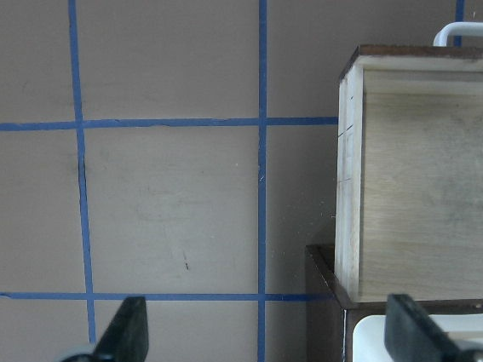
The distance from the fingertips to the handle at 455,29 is 34.3 cm.
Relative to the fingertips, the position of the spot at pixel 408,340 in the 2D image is lower.
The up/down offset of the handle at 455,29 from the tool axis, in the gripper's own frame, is 15.3 cm up.
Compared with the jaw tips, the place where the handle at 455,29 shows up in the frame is higher.
